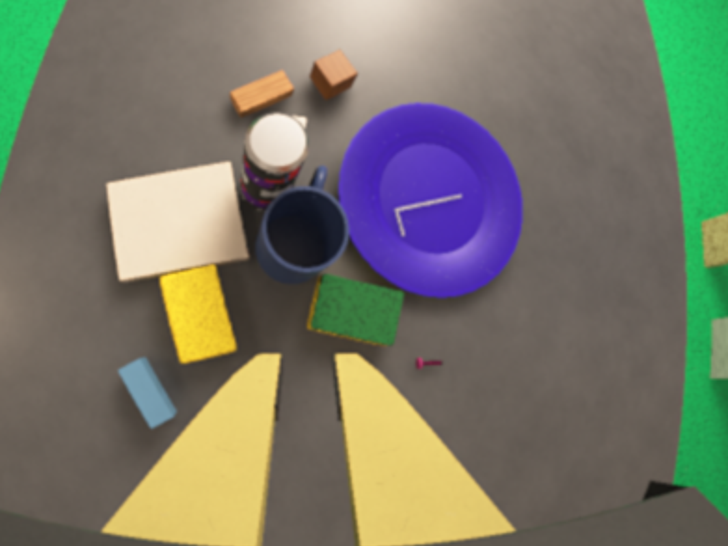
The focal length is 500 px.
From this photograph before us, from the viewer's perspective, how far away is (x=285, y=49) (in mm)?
540

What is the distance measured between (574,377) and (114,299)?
54.0 cm

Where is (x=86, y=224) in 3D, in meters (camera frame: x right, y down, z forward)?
(-0.285, -0.044, 0.456)

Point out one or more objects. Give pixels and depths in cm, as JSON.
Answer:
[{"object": "box", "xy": [175, 222], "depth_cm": 46.3}, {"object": "mug", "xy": [302, 232], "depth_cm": 51.3}, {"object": "hex key", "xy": [419, 205], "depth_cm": 55.0}, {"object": "block", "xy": [148, 392], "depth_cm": 42.5}, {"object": "can", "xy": [272, 157], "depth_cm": 38.2}, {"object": "sponge", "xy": [198, 313], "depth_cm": 44.8}]

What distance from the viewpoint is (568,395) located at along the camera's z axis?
0.580 metres

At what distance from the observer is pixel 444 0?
61.3 centimetres

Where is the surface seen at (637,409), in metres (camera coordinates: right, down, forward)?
(0.381, 0.197, 0.610)

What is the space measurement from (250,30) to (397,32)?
18.9 centimetres

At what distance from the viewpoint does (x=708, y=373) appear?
1.444 metres

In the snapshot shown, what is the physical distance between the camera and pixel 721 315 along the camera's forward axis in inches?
58.90

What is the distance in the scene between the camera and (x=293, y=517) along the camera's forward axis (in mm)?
477

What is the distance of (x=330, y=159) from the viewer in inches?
21.12

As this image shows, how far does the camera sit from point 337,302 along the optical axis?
48.8 centimetres

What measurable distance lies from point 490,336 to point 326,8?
446 mm
